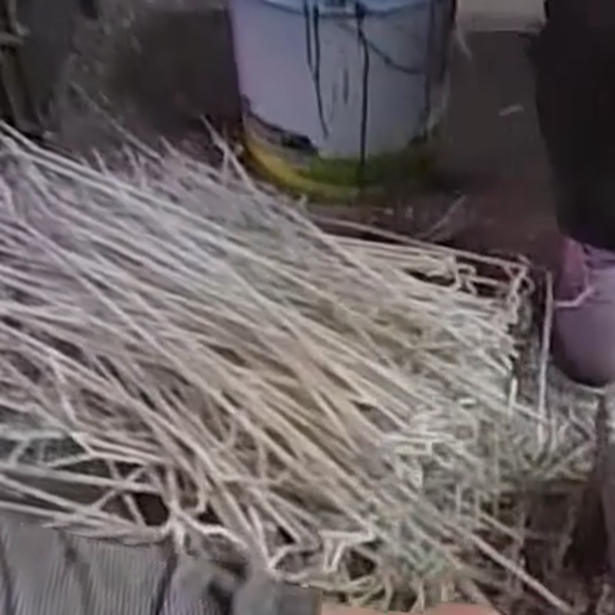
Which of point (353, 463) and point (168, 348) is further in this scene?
point (168, 348)

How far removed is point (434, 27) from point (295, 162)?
0.25 m

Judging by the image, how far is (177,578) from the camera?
47.4 centimetres

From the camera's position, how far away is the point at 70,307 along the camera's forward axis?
3.213ft

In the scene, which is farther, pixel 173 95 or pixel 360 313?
pixel 173 95

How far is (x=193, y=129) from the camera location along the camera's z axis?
4.627 feet

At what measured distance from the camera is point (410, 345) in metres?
0.97

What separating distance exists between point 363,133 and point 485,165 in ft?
1.10

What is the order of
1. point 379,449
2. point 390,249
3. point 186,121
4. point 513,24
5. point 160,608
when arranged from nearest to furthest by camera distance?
point 160,608, point 379,449, point 390,249, point 186,121, point 513,24

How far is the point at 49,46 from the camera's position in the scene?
138.9 centimetres

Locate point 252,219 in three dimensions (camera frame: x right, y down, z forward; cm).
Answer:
(-6.0, -10.0, 116.4)

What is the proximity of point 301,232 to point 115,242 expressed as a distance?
0.700 ft

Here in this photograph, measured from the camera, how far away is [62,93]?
1.41 meters

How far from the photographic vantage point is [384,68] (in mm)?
1161

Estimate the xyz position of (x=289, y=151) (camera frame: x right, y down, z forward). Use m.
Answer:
(-0.021, -0.197, 1.296)

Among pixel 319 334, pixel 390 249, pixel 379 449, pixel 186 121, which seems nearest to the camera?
pixel 379 449

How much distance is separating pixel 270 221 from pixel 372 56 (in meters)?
0.22

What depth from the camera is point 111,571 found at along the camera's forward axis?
1.559 feet

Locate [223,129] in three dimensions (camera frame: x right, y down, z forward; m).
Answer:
(-0.110, -0.238, 1.382)

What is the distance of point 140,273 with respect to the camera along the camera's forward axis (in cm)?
98.9

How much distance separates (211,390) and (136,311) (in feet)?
0.38

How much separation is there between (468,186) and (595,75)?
0.828 feet

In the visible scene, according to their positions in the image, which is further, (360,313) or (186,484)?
(360,313)
